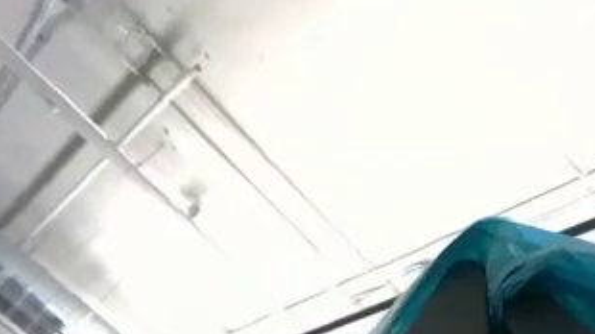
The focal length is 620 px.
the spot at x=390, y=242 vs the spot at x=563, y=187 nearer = spot at x=563, y=187
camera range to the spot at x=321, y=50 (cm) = 227
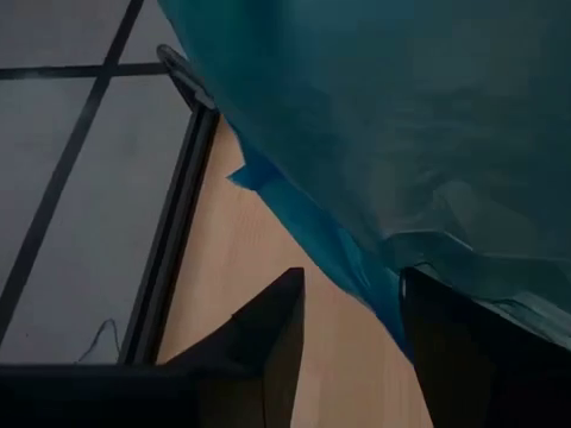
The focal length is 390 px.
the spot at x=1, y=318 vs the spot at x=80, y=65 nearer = spot at x=1, y=318
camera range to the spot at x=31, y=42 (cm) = 184
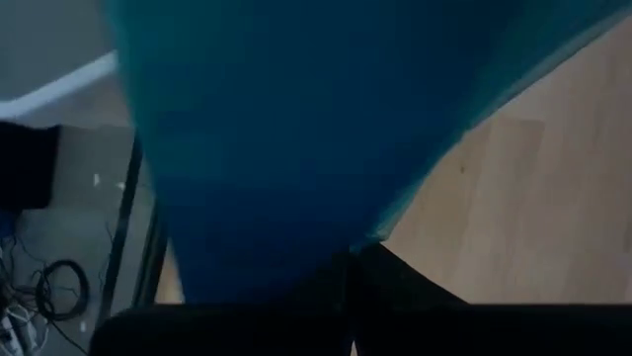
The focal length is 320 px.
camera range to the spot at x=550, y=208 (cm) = 28
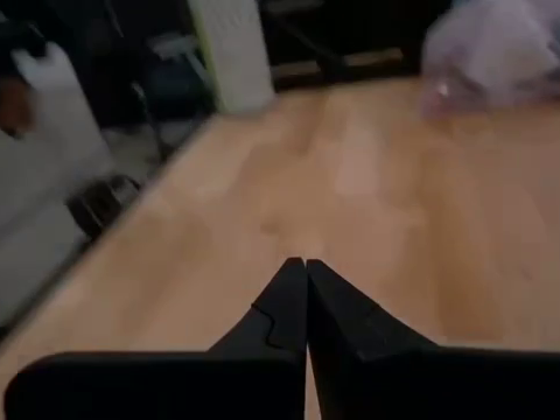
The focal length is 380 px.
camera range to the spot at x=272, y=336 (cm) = 6
